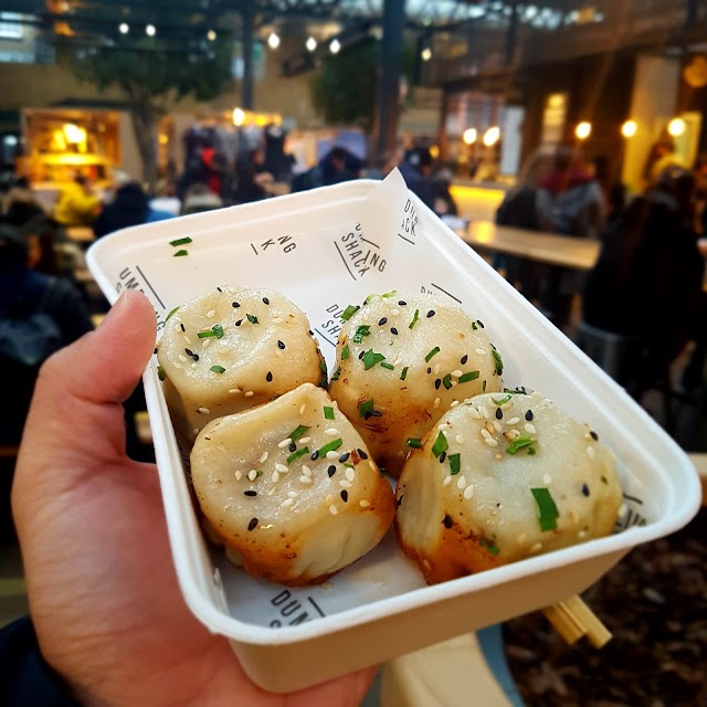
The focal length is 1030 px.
The breadth of the pan-fried dumpling at pixel (x=504, y=486) is about 5 centimeters.
Judging from the image, the chopped green chive at pixel (x=546, y=508) is about 1 centimeter long.
Between the chopped green chive at pixel (x=546, y=508) and the pan-fried dumpling at pixel (x=504, y=486), the distance is 1 centimeter.
